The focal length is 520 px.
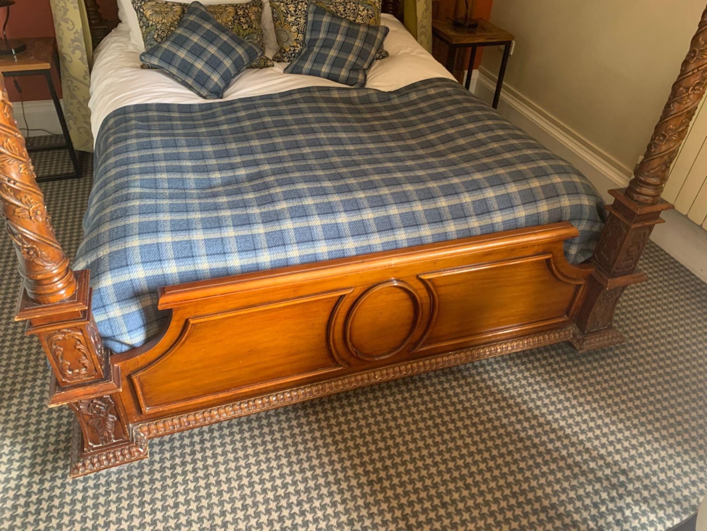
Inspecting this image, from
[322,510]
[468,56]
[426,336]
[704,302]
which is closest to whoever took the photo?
[322,510]

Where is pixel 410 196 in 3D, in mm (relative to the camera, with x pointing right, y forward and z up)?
(163, 1480, 198)

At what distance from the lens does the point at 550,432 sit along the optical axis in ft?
5.21

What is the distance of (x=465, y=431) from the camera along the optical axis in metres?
1.58

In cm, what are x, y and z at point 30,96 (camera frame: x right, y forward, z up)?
(-172, 274, 90)

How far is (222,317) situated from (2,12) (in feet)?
7.37

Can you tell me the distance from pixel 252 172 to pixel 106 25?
1.62 m

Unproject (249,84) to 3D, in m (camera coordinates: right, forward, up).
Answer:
(-0.43, 2.12, 0.74)

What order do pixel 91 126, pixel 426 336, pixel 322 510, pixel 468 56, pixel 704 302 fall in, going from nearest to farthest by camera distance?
pixel 322 510 → pixel 426 336 → pixel 704 302 → pixel 91 126 → pixel 468 56

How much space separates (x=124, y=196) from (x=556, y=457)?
56.6 inches

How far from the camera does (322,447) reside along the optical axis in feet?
4.96

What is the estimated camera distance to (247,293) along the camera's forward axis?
127cm

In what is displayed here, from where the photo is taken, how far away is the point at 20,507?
52.3 inches

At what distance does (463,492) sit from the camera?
1.42 metres

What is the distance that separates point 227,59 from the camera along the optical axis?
6.87 feet

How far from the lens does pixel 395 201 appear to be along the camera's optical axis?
57.4 inches

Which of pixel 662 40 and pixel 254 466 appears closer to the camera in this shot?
pixel 254 466

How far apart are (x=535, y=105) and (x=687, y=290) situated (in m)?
1.38

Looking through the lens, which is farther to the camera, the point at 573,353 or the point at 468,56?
the point at 468,56

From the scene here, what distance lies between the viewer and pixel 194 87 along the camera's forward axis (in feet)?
6.73

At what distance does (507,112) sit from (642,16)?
1062 millimetres

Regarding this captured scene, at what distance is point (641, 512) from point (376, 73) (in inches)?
73.4

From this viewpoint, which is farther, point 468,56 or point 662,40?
point 468,56
